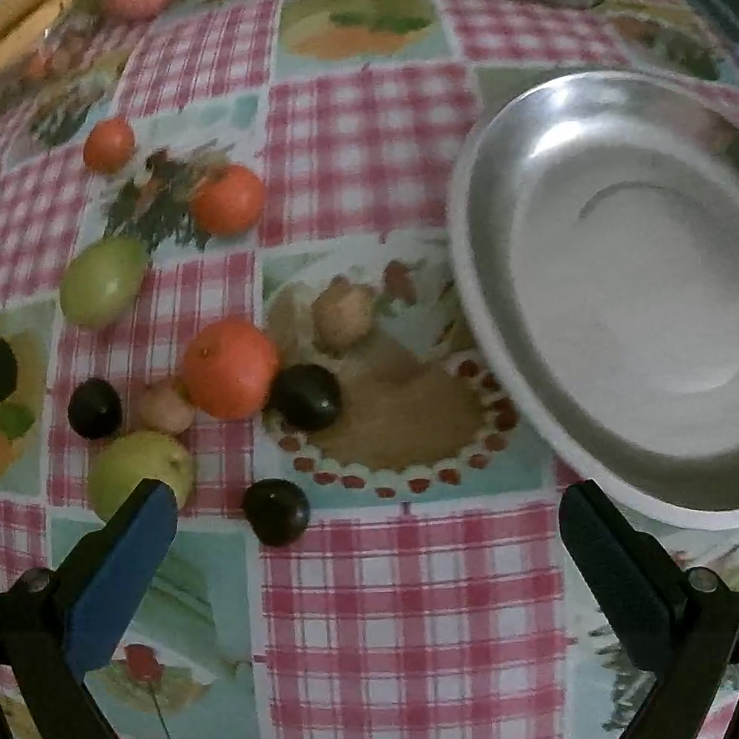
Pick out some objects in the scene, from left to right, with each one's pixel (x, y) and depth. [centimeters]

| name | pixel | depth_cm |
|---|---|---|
| black plum | [94, 408] | 17.6 |
| green apple | [117, 470] | 15.3 |
| black plum | [277, 511] | 15.7 |
| black plum | [308, 396] | 16.8 |

